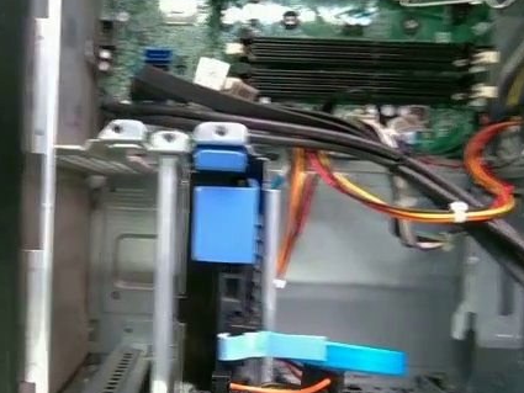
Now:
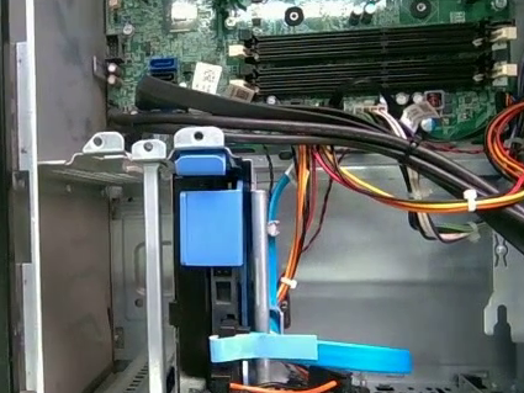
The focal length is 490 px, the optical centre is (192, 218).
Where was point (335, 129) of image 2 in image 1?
[334, 135]
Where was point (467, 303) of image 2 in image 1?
[433, 309]
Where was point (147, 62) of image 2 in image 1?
[141, 52]
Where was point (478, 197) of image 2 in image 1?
[467, 209]
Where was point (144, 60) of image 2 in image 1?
[138, 50]
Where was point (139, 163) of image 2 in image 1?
[154, 154]
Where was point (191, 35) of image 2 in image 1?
[187, 28]
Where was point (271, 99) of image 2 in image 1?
[266, 100]
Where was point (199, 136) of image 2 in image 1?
[221, 131]
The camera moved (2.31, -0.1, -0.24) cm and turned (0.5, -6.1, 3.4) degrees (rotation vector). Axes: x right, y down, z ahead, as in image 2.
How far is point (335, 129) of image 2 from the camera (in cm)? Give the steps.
Match in image 1: (334, 135)
Lens distortion: small
Without the rotation = (334, 135) rotated by (-0.5, 6.1, -3.4) degrees = (387, 126)
Shift in x = 387 - 335 = 52 px
Pixels from centre = 387 - 192 = 195 px
Depth = (focal length * move right - pixels from centre * move ahead) / shift = (490 * 2.31 - 195 * (-0.24)) / 52 = (1131.9 - (-46.8)) / 52 = 1178.7 / 52 = 22.7 cm
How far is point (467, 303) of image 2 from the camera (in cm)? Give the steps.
Match in image 1: (433, 309)
Lens distortion: small
Without the rotation = (433, 309) rotated by (-0.5, 6.1, -3.4) degrees = (508, 302)
Shift in x = 508 - 467 = 41 px
Pixels from centre = 508 - 192 = 316 px
Depth = (focal length * move right - pixels from centre * move ahead) / shift = (490 * 2.31 - 316 * (-0.24)) / 41 = (1131.9 - (-75.84)) / 41 = 1207.74 / 41 = 29.5 cm
